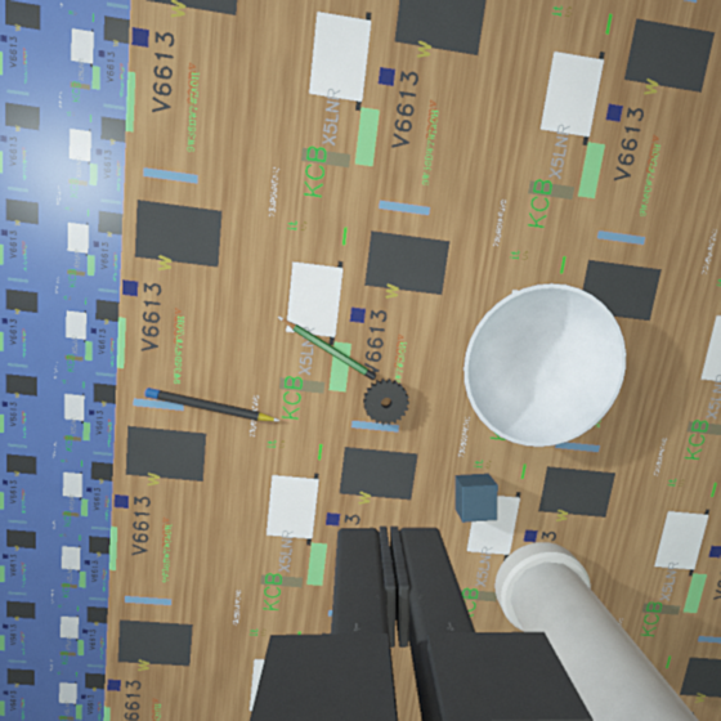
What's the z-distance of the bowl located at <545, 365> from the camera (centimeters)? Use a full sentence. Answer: The range from the camera to the bowl located at <545, 365> is 43.4 cm.
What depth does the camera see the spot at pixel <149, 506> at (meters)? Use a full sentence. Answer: The estimated depth of the spot at pixel <149, 506> from the camera is 0.440 m.
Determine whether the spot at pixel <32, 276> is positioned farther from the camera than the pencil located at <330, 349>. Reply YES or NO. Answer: YES
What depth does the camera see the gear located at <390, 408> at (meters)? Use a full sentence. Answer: The range from the camera to the gear located at <390, 408> is 0.425 m.
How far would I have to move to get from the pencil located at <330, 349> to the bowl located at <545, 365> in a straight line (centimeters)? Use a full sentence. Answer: In the real scene, the pencil located at <330, 349> and the bowl located at <545, 365> are separated by 19.9 cm, point to point.
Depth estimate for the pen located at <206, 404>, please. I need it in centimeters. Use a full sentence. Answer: The range from the camera to the pen located at <206, 404> is 41.7 cm.
